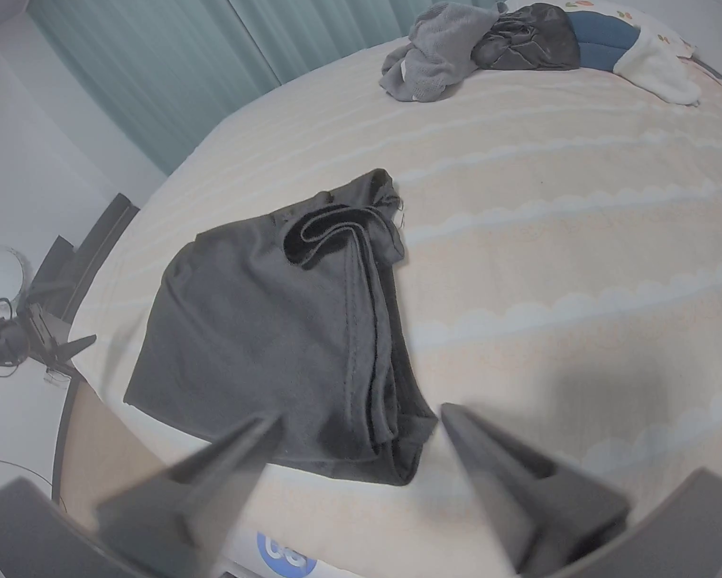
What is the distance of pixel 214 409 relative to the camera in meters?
0.150

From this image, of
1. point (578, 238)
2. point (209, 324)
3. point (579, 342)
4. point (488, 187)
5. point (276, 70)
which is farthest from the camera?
point (276, 70)

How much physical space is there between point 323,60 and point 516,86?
54.41 inches

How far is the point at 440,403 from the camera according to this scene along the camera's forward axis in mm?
113

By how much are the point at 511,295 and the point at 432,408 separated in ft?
0.246

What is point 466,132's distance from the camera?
0.217 meters

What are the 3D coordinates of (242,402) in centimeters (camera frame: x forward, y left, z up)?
(14.5, 7.9, -7.6)

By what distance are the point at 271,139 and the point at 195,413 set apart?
501 millimetres

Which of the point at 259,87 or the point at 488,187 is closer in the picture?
the point at 488,187

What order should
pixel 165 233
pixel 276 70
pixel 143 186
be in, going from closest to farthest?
pixel 165 233, pixel 276 70, pixel 143 186

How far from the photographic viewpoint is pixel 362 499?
0.100 m

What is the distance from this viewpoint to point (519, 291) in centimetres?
12.5

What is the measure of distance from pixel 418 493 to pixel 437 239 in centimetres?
15.0

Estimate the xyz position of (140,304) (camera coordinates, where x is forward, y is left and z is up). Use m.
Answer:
(0.312, 0.357, -0.026)

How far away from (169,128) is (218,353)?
236.1 cm

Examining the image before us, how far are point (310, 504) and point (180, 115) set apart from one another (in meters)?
2.333

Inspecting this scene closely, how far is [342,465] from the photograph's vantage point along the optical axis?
10.6 centimetres

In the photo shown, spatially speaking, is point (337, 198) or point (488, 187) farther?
point (337, 198)

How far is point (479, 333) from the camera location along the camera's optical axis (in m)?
0.123

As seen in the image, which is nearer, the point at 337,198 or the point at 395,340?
the point at 395,340

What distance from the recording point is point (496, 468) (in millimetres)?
60

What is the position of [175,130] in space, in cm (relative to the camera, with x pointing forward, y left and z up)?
(146.8, 150.6, 128.5)

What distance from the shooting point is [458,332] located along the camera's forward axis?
0.422 ft
